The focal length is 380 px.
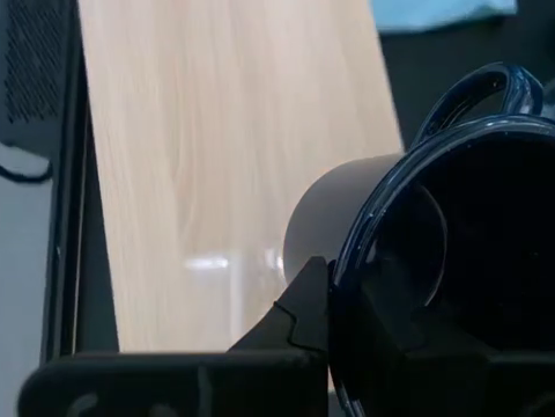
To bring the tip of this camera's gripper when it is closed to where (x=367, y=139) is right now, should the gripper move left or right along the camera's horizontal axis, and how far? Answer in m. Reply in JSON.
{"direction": "right", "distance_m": 0.036}

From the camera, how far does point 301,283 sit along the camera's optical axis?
0.086 metres

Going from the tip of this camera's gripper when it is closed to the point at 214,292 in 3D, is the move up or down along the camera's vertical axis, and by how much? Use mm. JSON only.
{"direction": "down", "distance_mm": 27}

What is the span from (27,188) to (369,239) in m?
1.378

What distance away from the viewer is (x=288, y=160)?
21.8 centimetres

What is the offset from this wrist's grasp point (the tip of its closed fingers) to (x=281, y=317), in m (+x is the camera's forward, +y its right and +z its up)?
(-0.039, -0.017, 0.000)

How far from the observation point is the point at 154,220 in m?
0.223

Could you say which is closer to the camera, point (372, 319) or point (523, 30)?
point (372, 319)

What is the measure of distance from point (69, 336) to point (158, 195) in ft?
0.736

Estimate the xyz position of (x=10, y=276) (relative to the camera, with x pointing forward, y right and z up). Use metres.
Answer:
(1.200, -0.820, -0.209)

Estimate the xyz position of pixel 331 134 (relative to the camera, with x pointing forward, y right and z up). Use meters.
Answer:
(0.221, 0.032, 0.043)

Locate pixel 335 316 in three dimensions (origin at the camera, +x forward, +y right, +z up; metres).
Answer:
(0.087, 0.014, -0.025)

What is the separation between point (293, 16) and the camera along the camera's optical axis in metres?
0.230

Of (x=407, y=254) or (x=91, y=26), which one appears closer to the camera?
(x=407, y=254)

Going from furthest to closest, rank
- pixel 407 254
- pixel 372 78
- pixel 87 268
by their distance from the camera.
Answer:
pixel 87 268 → pixel 372 78 → pixel 407 254

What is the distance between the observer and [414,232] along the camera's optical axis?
153mm

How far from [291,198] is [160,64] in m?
0.118

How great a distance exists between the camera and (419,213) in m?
0.152

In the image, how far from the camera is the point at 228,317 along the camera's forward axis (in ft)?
0.695

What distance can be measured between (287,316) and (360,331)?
2.0 cm

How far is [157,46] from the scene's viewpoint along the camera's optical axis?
239mm

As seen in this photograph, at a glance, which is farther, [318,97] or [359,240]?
[318,97]

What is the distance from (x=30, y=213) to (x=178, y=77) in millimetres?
1202

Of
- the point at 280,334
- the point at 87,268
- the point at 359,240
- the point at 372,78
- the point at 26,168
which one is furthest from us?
the point at 26,168

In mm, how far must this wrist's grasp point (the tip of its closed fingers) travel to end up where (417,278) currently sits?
65

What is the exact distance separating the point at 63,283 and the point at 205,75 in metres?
0.249

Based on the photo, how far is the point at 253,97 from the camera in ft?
0.741
